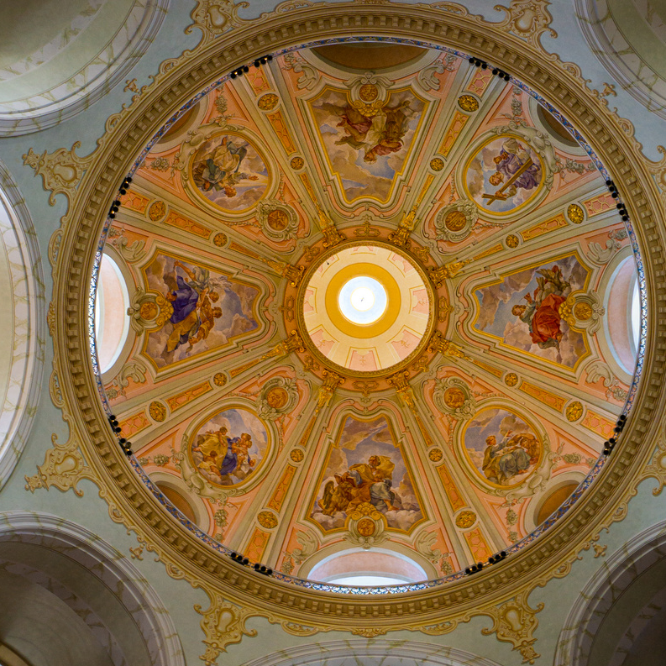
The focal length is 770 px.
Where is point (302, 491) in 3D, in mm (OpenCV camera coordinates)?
(-710, 3761, 18511)

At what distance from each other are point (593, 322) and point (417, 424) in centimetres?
498

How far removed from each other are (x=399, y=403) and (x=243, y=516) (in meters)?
4.90

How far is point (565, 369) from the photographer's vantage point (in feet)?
59.8

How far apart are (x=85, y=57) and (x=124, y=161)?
185 centimetres

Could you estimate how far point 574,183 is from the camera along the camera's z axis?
57.3ft

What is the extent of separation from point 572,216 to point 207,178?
28.2ft

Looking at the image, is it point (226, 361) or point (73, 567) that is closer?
point (73, 567)

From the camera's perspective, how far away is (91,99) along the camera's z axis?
12.9 metres

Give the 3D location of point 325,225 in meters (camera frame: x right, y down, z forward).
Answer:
(-0.19, -2.77, 19.92)

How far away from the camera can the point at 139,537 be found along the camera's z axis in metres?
14.3

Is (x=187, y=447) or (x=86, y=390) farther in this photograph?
(x=187, y=447)

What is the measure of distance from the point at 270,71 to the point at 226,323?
20.8 ft

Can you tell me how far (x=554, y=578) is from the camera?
14.2 m

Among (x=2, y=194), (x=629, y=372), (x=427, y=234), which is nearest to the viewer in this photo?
(x=2, y=194)

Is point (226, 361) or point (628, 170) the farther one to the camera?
point (226, 361)

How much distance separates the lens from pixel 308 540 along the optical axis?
17.6m

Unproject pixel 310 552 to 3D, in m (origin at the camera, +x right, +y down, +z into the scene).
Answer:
(-0.50, 4.85, 17.31)

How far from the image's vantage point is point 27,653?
13998 mm

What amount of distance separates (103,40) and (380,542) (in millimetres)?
11827

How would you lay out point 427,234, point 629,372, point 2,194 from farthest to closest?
point 427,234 > point 629,372 > point 2,194

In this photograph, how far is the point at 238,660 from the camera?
13695mm

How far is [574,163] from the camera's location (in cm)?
1701
